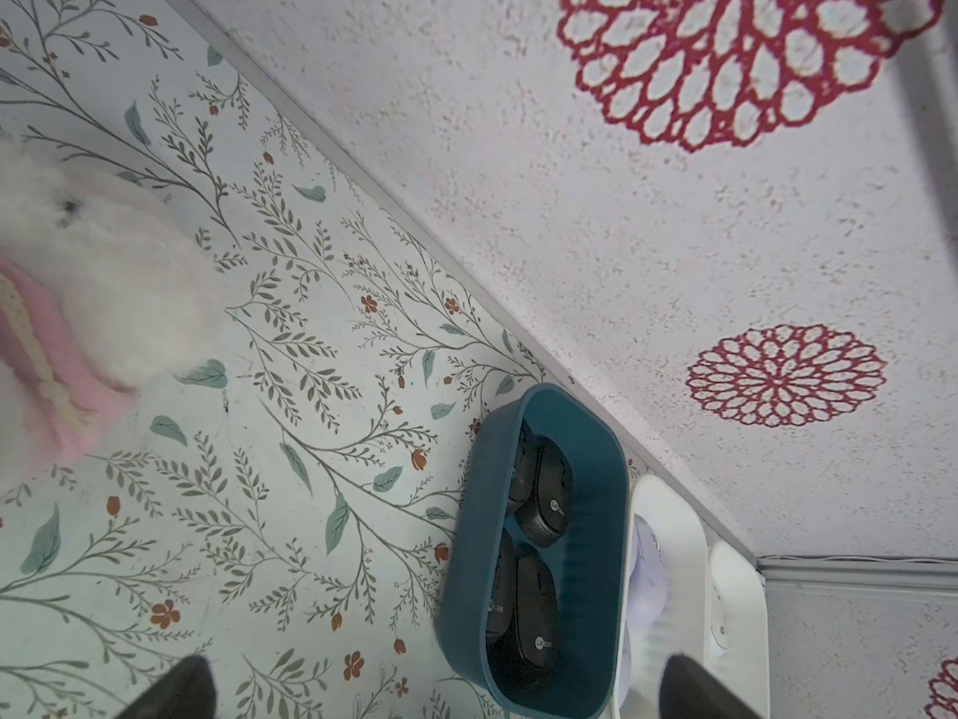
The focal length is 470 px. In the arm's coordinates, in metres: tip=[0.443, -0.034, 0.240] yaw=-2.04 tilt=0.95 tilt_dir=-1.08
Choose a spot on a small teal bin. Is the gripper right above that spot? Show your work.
Small teal bin: at (567, 699)
Where the gripper would land: (192, 595)
Error right in the image ≈ 0.281 m
Error up in the image ≈ -0.090 m
Image right, in the arm's axes = (cos(yaw), sin(yaw)) = (cos(-2.04), sin(-2.04)) = (-0.452, -0.892)
Image up, in the arm's axes = (-sin(yaw), cos(yaw)) = (0.892, -0.452)
Move = error right * image right + error up * image up = 0.281 * (-0.452, -0.892) + (-0.090) * (0.892, -0.452) = (-0.207, -0.210) m
New position = tip + move = (0.443, -0.034) + (-0.207, -0.210) = (0.236, -0.244) m
Distance to move = sqrt((-0.207)^2 + (-0.210)^2) = 0.295 m
Lined up (within 0.02 m)? 0.295 >= 0.02, so no
